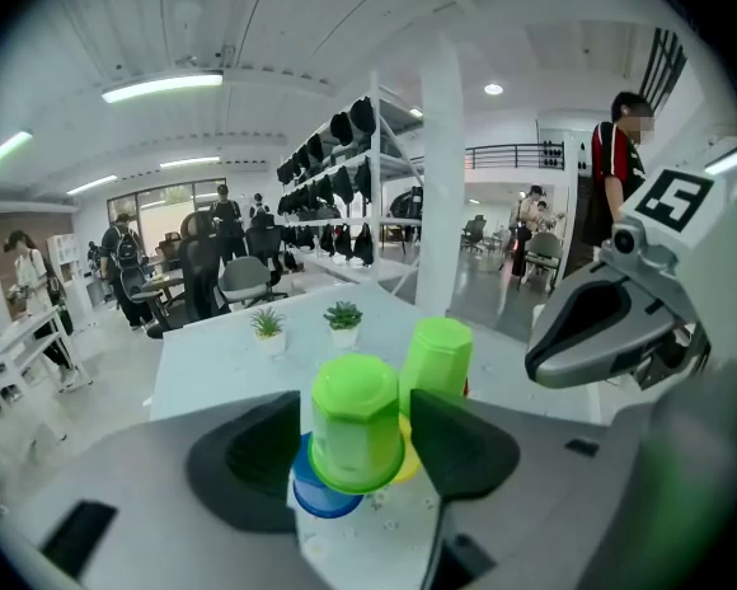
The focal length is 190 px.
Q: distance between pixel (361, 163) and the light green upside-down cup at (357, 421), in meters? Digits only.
1.37
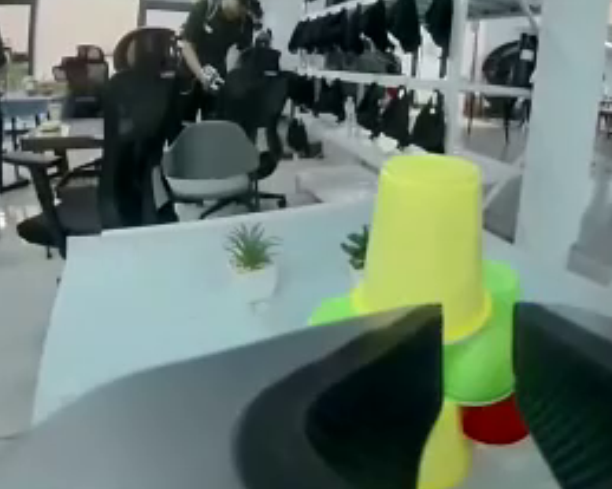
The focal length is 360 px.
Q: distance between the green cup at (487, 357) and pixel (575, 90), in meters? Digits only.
1.42
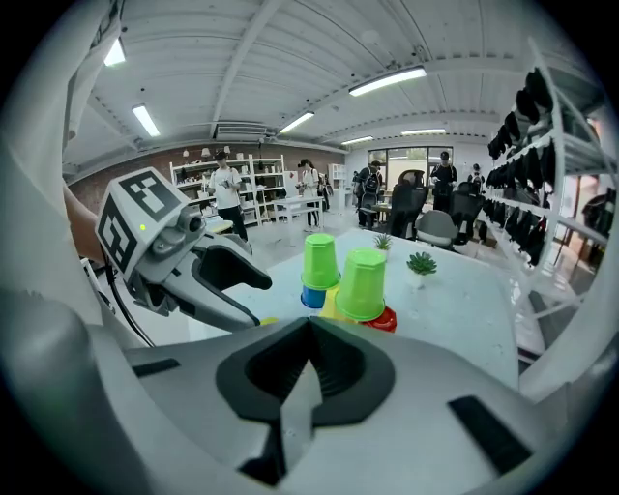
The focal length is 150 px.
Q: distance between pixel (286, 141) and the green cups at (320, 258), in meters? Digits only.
5.06
